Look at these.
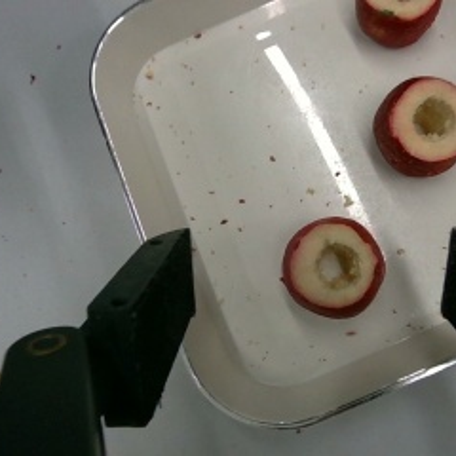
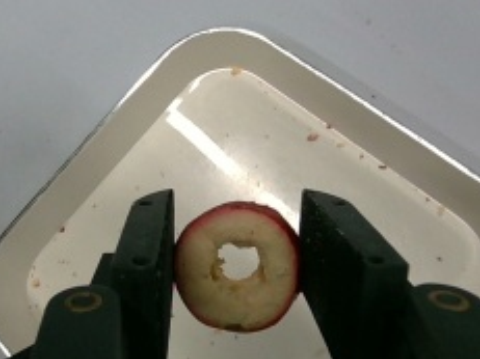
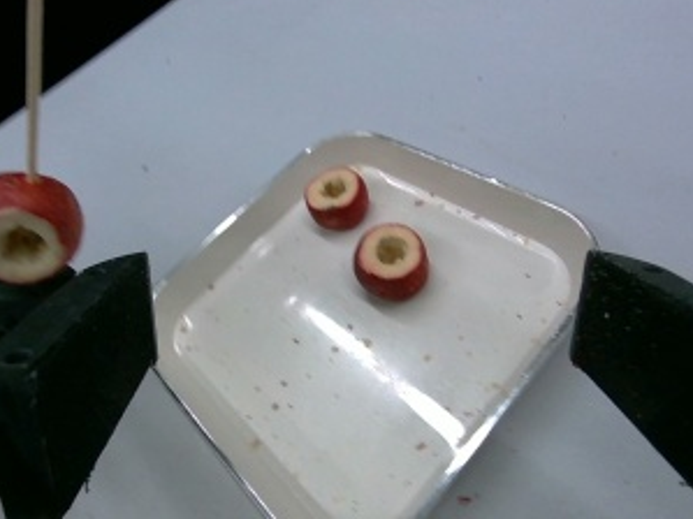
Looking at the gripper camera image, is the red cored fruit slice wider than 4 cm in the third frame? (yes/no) No
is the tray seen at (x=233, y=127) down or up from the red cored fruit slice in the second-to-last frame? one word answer Up
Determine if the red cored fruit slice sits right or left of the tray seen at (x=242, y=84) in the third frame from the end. Right
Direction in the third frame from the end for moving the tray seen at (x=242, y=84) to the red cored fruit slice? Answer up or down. Down
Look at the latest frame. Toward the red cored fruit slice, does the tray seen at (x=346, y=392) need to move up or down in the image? Up
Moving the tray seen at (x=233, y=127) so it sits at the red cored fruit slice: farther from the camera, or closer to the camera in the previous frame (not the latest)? Closer
